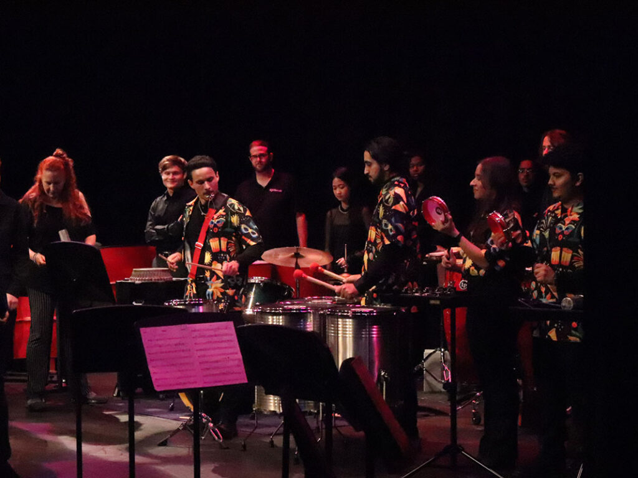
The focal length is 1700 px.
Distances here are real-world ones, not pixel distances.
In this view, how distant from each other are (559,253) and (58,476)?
2.99 metres

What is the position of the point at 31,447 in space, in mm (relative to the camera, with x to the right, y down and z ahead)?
(-1745, 1265, 10289)

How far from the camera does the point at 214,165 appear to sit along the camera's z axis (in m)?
11.1

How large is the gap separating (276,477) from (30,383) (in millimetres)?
4063

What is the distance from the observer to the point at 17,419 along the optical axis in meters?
11.9

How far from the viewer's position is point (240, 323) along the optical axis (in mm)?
10227

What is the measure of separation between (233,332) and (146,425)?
202 inches

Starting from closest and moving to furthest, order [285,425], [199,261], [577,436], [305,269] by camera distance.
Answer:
[285,425], [577,436], [199,261], [305,269]

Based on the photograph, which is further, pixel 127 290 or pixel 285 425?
pixel 127 290

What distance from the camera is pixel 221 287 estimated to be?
35.7ft

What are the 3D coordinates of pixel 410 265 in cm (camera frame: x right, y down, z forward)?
(53, 15, 975)

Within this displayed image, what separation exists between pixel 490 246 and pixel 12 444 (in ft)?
11.6

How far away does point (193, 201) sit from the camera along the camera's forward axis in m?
11.3

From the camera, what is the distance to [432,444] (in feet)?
34.2

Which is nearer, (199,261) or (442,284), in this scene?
(199,261)

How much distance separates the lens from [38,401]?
12.5m

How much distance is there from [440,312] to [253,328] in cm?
672

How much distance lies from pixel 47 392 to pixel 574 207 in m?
6.46

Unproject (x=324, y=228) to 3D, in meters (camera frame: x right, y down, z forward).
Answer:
(0.06, -0.11, 17.75)

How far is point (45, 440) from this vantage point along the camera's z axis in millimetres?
10602

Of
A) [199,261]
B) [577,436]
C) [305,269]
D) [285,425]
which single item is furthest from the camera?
[305,269]

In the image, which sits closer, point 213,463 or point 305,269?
point 213,463

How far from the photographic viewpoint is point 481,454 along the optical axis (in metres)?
9.18
